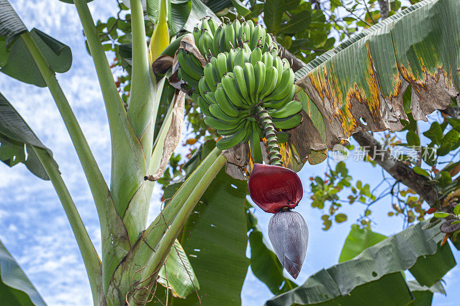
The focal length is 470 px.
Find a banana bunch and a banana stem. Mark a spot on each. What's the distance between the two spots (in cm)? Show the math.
Banana bunch: at (247, 93), depth ≈ 139.8 cm
Banana stem: at (269, 135), depth ≈ 127.7 cm
Offset in the image plane ≈ 14.1 cm
Depth offset = 139.8 − 127.7 = 12.1 cm
Distance = √(offset in the image plane² + depth offset²) = √(14.1² + 12.1²) = 18.6 cm
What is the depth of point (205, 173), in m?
1.77
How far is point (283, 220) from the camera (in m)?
1.20
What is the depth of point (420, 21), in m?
1.55
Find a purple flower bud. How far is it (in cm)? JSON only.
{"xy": [289, 240], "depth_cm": 117.2}
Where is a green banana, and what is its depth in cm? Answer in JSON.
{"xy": [256, 145], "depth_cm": 143.4}
